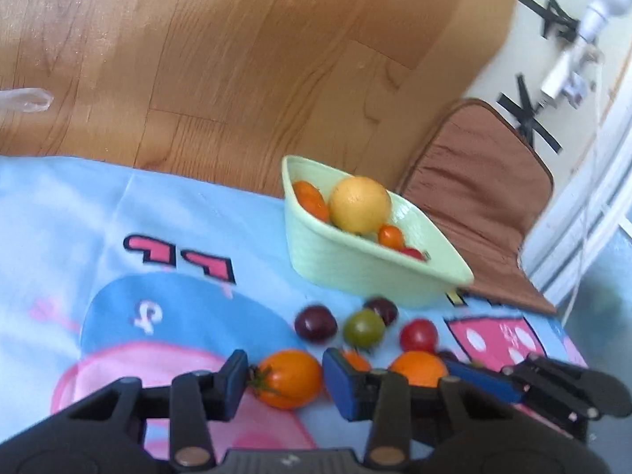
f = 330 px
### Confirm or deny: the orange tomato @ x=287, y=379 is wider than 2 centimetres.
Yes

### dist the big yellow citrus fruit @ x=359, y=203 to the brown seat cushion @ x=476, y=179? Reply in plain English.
About 25.7 centimetres.

